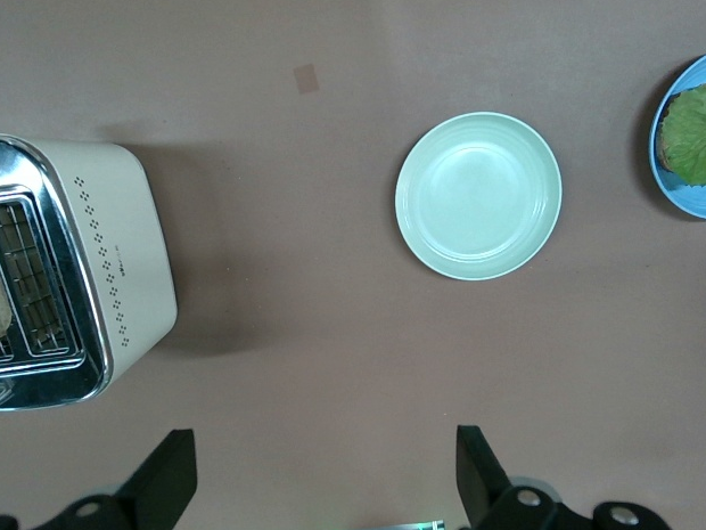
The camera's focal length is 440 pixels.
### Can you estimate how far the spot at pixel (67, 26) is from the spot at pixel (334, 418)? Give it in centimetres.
58.4 centimetres.

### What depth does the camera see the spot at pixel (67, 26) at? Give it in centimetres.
50.6 centimetres.

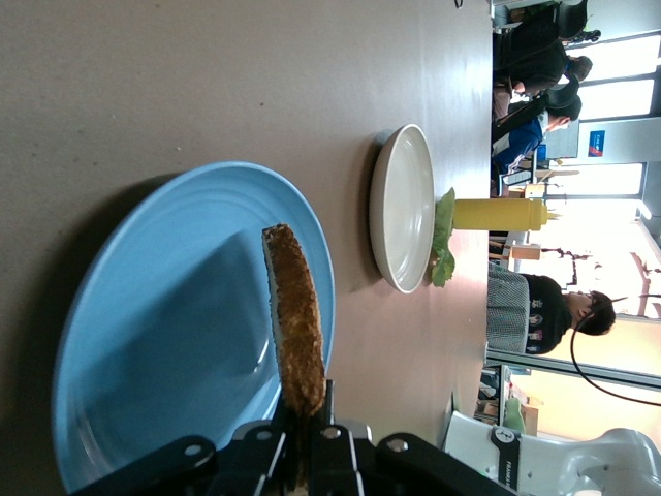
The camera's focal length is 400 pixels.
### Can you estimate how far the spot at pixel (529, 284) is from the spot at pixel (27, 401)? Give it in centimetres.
236.5 centimetres.

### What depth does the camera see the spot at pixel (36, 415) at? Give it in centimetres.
15.7 centimetres.

